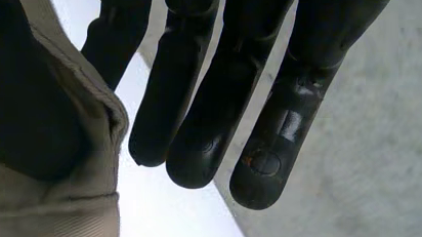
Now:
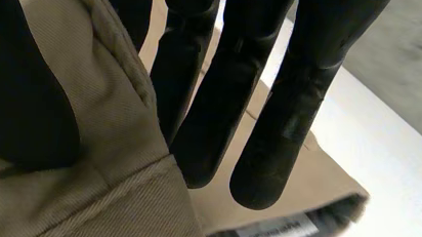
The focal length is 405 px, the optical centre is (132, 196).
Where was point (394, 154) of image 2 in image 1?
[195, 227]
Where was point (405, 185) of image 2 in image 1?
out of view
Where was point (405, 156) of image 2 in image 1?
[204, 230]
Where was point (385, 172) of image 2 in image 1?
out of view
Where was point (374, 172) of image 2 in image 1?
out of view
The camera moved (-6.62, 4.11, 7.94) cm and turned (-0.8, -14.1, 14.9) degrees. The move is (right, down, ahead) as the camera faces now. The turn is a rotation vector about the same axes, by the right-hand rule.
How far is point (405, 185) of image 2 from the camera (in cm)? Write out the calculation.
Same point in image 1: out of view, so can't triangulate
Depth by eye ≈ 40.7 cm
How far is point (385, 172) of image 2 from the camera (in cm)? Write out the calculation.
Same point in image 1: out of view, so can't triangulate
Depth by eye ≈ 40.2 cm
